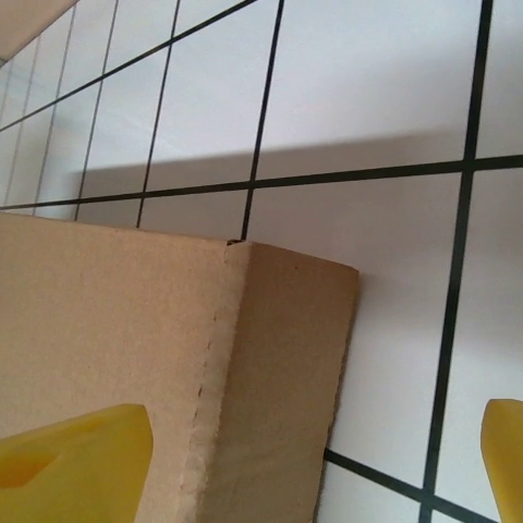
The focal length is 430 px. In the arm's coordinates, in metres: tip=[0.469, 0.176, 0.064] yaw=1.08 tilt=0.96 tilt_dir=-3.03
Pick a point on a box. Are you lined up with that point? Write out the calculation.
Box: at (99, 327)
Spot straight below the gripper: (419, 413)
Gap right in the image ≈ -0.103 m
Gap up in the image ≈ 0.031 m
Image right, in the arm's axes = (cos(yaw), sin(yaw)) = (cos(1.08), sin(1.08)) = (0.471, 0.882)
Image up, in the arm's axes = (-sin(yaw), cos(yaw)) = (-0.882, 0.471)
Move = gap right · image right + gap up · image up = -0.103 · (0.471, 0.882) + 0.031 · (-0.882, 0.471) = (-0.076, -0.076) m
Target = tip + move = (0.469, 0.176) + (-0.076, -0.076) = (0.393, 0.100) m
Length of the move = √((-0.076)² + (-0.076)²) = 0.107 m
Lined up (within 0.02 m)? 0.107 ≥ 0.02, so no
